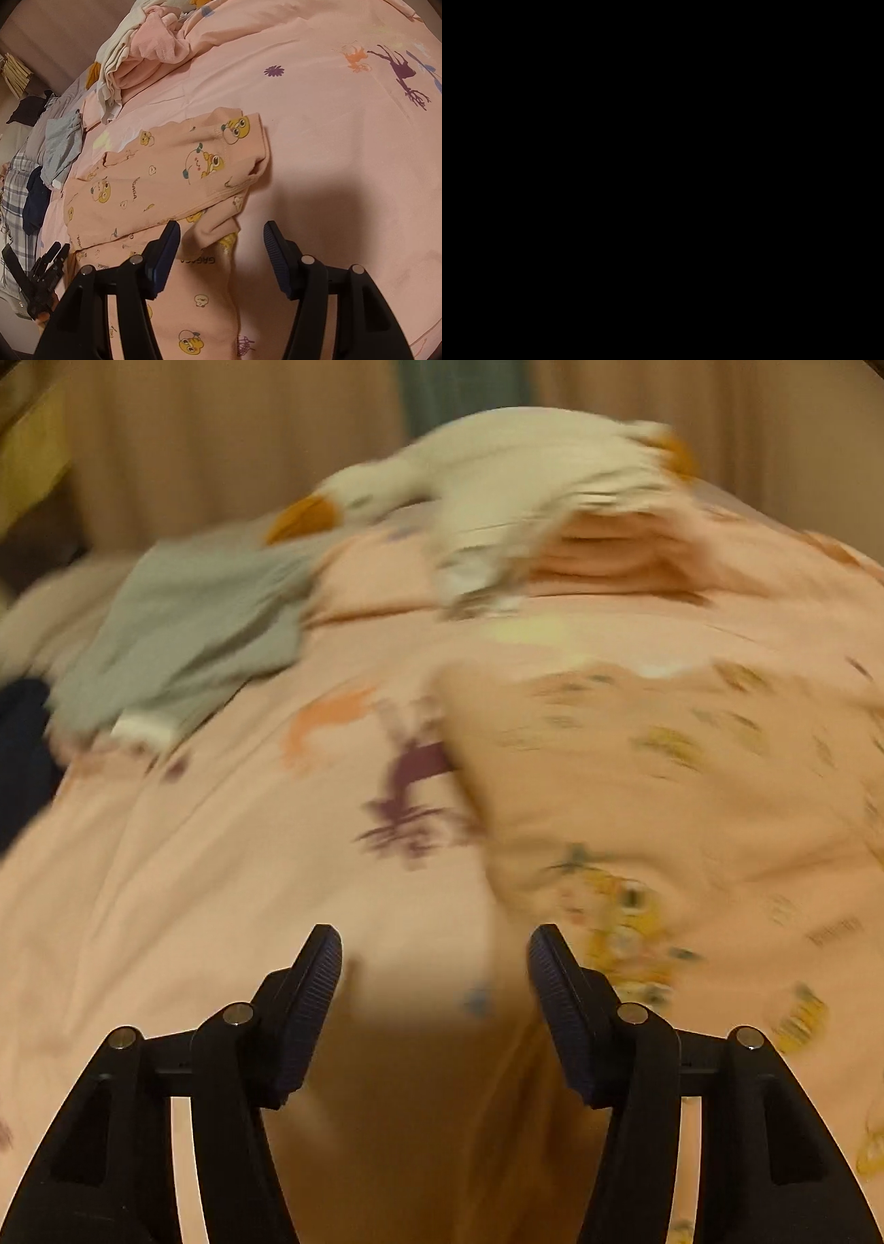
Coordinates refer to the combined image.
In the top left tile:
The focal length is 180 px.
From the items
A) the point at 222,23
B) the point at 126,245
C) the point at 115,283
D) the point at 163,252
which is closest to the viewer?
the point at 115,283

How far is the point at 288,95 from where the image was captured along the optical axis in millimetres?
168

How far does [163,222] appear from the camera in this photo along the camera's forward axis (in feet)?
0.56

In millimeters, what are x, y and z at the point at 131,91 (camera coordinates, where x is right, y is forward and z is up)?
(-210, 345, 207)

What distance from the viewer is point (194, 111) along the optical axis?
221 millimetres

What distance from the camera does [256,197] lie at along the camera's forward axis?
144mm

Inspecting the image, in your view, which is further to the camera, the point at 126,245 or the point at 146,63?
the point at 146,63

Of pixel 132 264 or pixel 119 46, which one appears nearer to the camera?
pixel 132 264

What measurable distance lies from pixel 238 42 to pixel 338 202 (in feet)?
1.01

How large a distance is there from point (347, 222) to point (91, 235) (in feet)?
1.01

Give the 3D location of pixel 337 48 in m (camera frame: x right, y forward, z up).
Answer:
(0.165, 0.163, 0.186)

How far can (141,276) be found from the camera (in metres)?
0.07

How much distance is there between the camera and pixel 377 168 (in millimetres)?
104

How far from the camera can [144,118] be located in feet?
0.89

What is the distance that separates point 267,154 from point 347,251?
0.10 metres

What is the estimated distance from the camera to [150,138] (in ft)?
0.78
